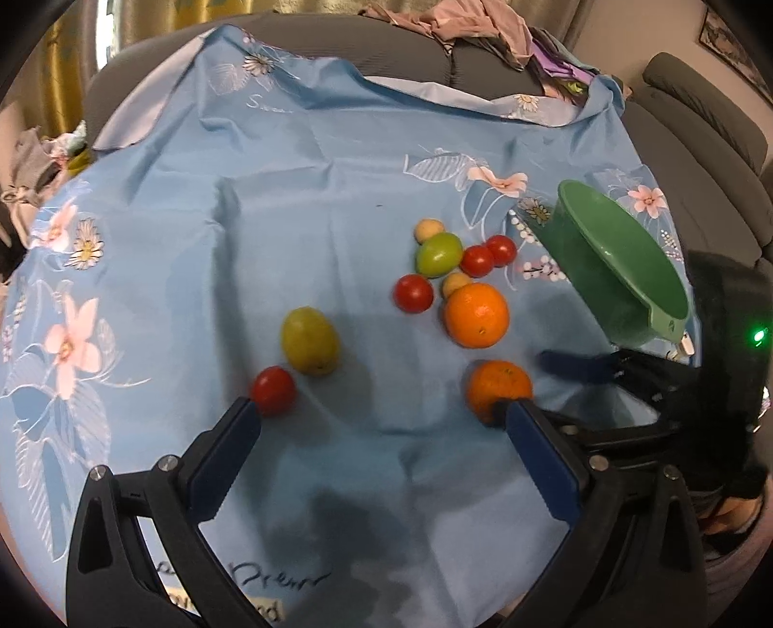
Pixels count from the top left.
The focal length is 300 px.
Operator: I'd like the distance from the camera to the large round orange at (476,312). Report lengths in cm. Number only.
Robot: 18.6
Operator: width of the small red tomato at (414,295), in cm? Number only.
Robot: 3.0
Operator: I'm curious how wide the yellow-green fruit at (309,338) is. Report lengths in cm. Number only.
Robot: 3.4
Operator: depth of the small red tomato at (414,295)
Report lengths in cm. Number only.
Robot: 20.9
